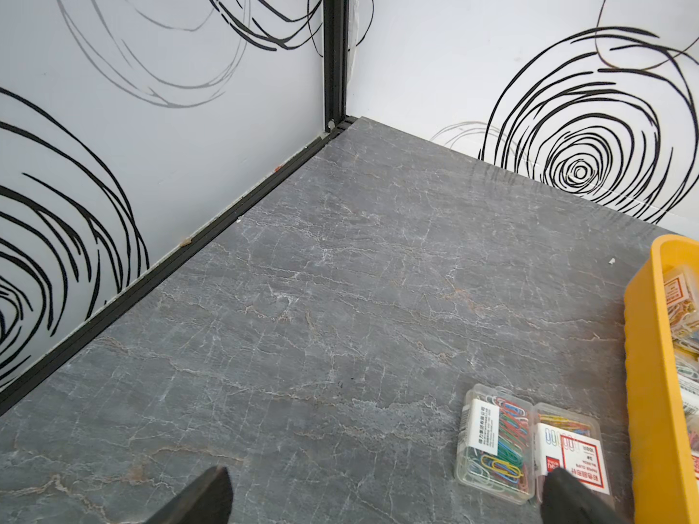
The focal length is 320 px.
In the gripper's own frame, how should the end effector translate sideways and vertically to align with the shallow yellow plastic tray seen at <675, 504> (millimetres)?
169 mm right, 101 mm down

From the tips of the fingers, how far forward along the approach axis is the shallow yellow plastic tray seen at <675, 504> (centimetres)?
around 5.5 cm

